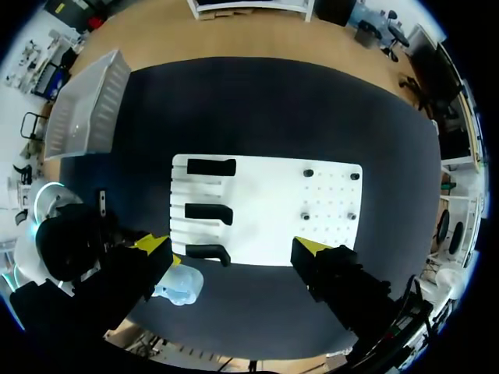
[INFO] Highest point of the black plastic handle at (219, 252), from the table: 42mm
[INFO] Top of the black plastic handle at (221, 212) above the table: 43mm
